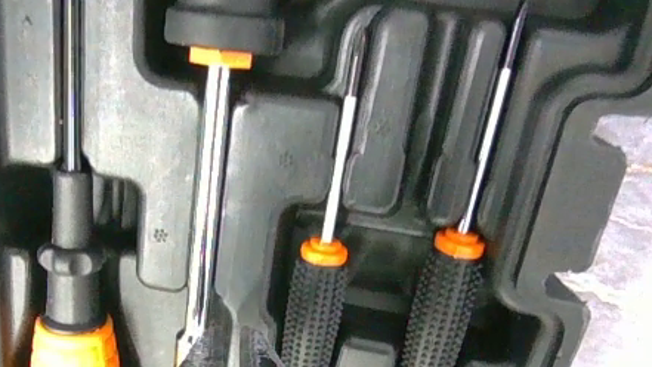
- If the big orange-handled screwdriver near (447, 287) were moved to the other side of the black-and-orange screwdriver near (317, 284), which way would it travel in the picture, right or left?
- Left.
- Coming at the big orange-handled screwdriver near (447, 287) from the same side as the black-and-orange screwdriver near (317, 284): is that the left or right in the camera image?
- Left.
